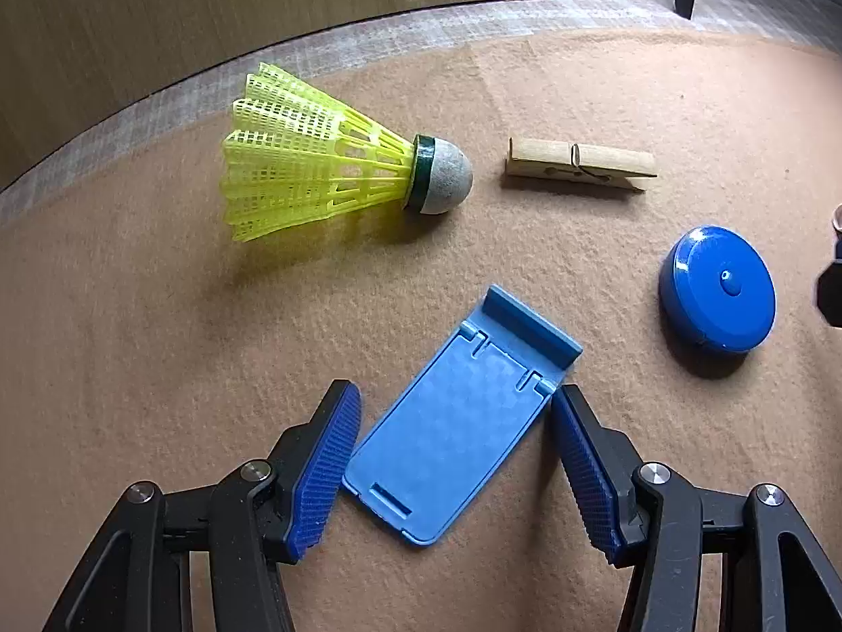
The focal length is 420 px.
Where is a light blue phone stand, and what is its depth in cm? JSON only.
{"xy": [461, 429], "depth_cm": 11.7}
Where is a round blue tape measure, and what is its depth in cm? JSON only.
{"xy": [717, 292], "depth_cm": 12.6}
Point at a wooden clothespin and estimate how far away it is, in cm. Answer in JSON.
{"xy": [580, 165], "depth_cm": 14.8}
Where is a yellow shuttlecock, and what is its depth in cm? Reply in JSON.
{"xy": [323, 162], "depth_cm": 11.6}
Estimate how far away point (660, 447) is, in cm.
11.8
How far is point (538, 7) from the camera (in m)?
0.223
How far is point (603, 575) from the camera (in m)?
0.101
